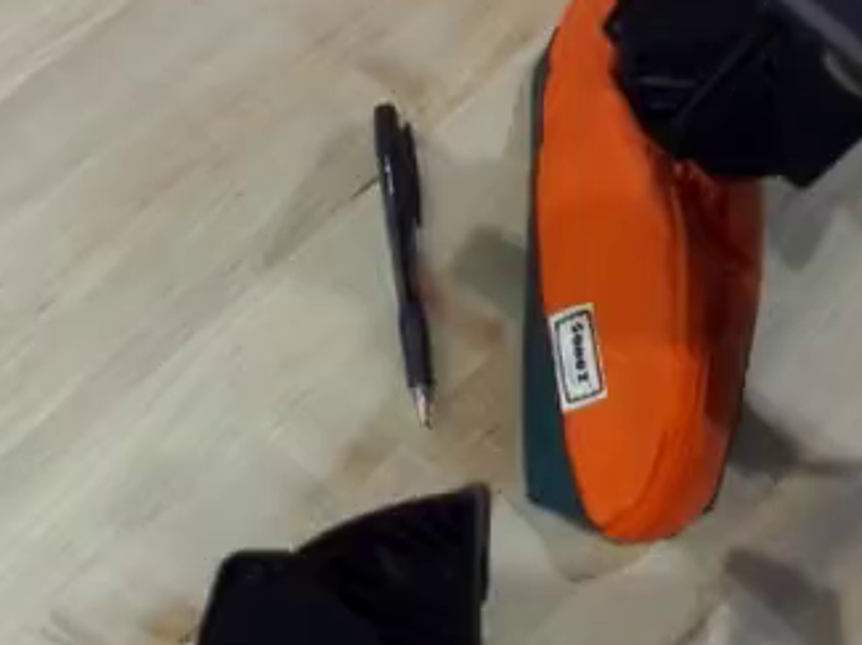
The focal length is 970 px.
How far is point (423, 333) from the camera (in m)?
0.392
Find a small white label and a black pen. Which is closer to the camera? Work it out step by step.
Small white label: at (574, 322), depth ≈ 35.6 cm
Black pen: at (399, 160), depth ≈ 41.0 cm
Compare the depths: 35.6 < 41.0
Closer: small white label
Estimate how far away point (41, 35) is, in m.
0.423
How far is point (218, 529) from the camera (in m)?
0.377
